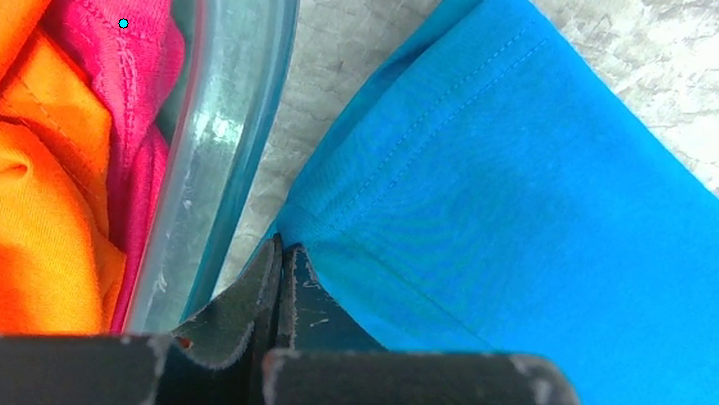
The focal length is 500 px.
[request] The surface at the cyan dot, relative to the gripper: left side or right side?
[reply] Pretty sure it's left.
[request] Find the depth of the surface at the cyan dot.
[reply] I'd estimate 0.128 meters.
